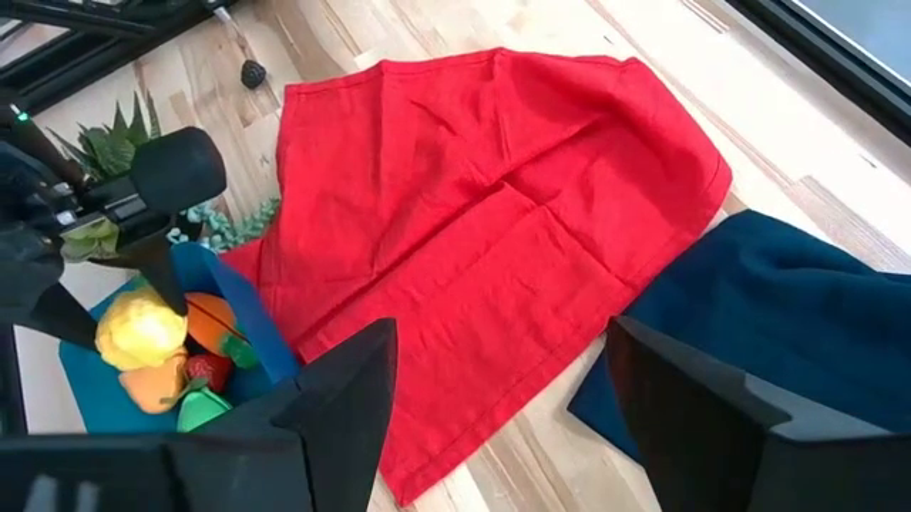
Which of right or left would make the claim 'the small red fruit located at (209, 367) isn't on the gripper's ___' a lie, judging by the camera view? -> left
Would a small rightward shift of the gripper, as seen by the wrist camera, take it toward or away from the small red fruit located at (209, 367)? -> away from
